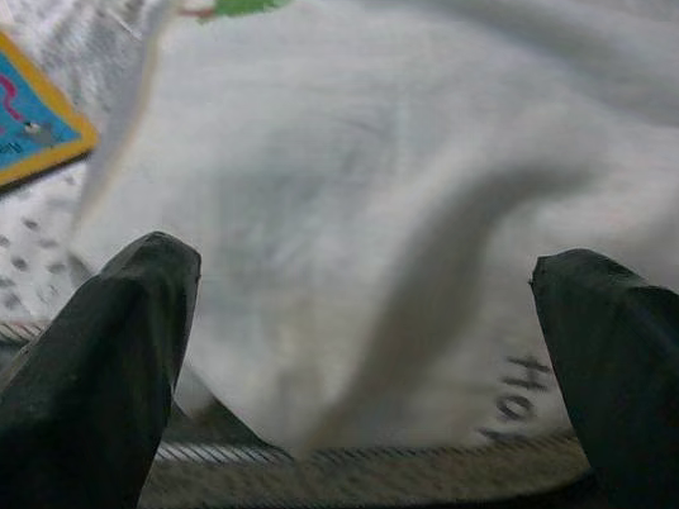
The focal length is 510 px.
true distance the spot at pixel [297, 274] to the spot at pixel [298, 138]: 49 millimeters
true distance the spot at pixel [607, 309] to the spot at pixel [441, 47]: 138 millimeters
true distance the spot at pixel [413, 439] to the spot at pixel [381, 276]: 75 millimeters
the spot at pixel [297, 274]-the spot at pixel [607, 309] closer to camera: The spot at pixel [607, 309]
the spot at pixel [445, 87] observed depth: 184 millimeters
the spot at pixel [413, 439] camera distance: 211 millimeters
